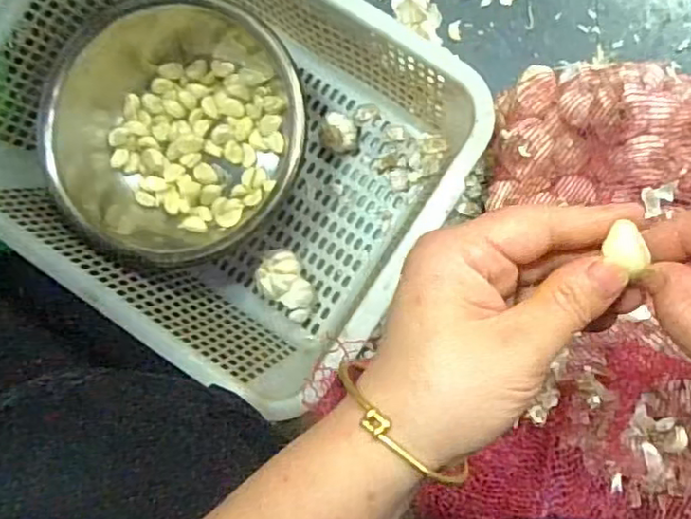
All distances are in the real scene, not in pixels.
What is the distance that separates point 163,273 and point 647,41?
0.584 meters

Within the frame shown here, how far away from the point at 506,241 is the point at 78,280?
0.514 m

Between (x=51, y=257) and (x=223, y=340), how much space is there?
0.176 metres

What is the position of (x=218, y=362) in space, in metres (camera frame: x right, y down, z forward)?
(-0.116, 0.099, 0.630)

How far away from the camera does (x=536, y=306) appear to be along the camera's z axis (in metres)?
0.229

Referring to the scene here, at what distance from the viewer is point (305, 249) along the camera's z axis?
0.735m

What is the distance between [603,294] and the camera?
230 millimetres

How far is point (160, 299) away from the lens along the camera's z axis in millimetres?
683

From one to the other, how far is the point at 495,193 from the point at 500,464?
25.9 cm

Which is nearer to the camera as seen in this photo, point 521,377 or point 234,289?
point 521,377

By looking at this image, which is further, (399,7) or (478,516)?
(399,7)

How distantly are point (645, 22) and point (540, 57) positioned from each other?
0.117 metres

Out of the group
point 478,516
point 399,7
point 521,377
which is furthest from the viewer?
point 399,7

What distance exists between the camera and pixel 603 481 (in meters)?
0.547

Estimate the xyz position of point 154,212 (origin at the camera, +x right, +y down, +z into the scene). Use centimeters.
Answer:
(-21.5, -5.4, 77.9)

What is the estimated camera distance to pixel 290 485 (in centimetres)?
23.9

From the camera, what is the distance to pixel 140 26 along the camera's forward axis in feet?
2.340

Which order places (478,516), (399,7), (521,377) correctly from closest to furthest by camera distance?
1. (521,377)
2. (478,516)
3. (399,7)

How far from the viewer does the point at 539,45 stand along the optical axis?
26.84 inches

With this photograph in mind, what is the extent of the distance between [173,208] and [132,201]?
0.171 feet

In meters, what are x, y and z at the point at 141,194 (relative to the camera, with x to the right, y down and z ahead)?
(-0.226, -0.073, 0.772)

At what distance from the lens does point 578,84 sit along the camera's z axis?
1.880 ft
